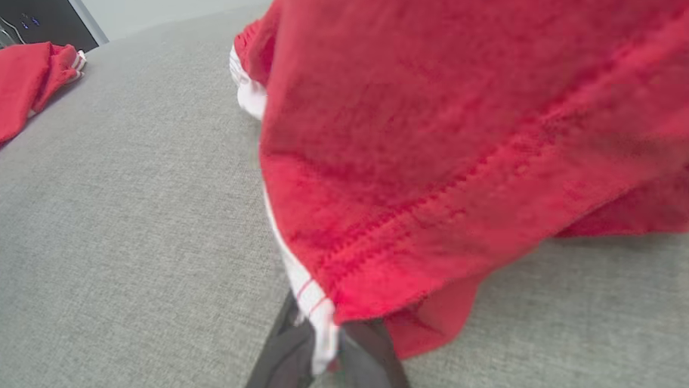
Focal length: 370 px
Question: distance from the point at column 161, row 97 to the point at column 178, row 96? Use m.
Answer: 0.017 metres

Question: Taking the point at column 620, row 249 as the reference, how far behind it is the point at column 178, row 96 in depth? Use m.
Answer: Depth difference is 0.153 metres.

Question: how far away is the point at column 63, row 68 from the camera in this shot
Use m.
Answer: About 0.354 metres.

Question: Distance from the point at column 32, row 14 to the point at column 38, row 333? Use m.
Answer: roughly 2.134 metres

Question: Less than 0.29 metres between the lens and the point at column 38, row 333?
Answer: yes

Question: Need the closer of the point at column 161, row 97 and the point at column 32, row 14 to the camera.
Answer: Closer: the point at column 161, row 97

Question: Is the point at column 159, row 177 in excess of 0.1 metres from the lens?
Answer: yes

